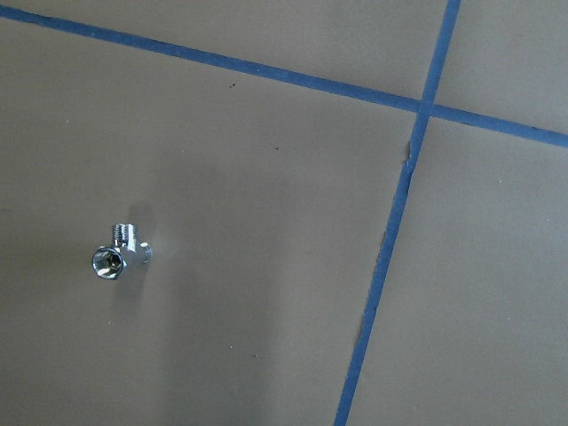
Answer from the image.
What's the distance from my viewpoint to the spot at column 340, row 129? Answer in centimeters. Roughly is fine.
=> 34
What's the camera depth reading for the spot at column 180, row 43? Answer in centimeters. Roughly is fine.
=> 35
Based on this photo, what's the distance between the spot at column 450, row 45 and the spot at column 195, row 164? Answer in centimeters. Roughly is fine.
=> 23
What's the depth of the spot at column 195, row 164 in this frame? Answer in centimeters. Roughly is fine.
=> 35
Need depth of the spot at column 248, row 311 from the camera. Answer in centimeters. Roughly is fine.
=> 35
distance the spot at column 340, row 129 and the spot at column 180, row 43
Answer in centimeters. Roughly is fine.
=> 15
